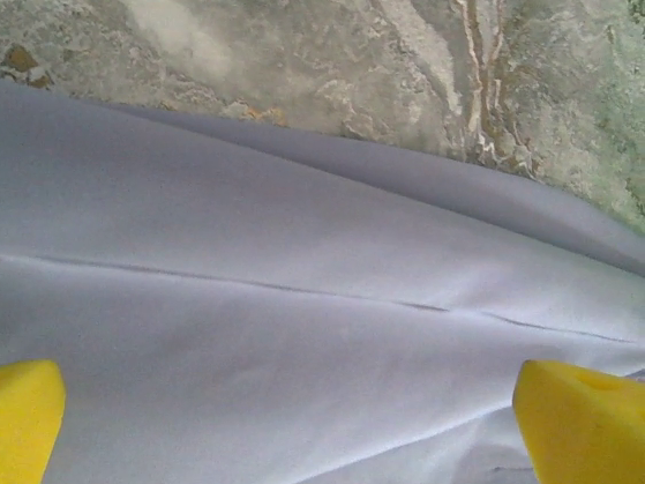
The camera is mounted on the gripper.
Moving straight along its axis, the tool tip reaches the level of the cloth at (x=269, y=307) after 0.036 m.
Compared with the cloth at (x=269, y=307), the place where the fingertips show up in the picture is lower.
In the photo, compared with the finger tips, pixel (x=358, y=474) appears lower.
